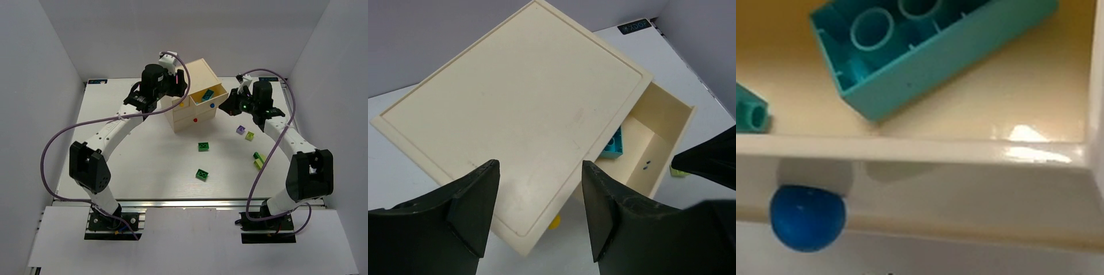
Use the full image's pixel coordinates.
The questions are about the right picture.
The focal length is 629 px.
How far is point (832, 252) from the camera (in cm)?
38.3
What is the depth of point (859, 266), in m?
0.374
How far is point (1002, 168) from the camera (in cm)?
10.4
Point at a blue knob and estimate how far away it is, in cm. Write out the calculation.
Position in the image: (803, 218)
Edge pixels: (770, 218), (845, 218)
Span in the image = 845 - 770 = 75 px
True span ≈ 1.9 cm
Depth = focal length · true span / span in the image = 629 · 1.9 / 75 = 15.9 cm
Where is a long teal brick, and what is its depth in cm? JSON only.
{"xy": [933, 7], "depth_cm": 17.5}
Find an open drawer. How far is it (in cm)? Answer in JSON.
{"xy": [928, 186], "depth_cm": 12.6}
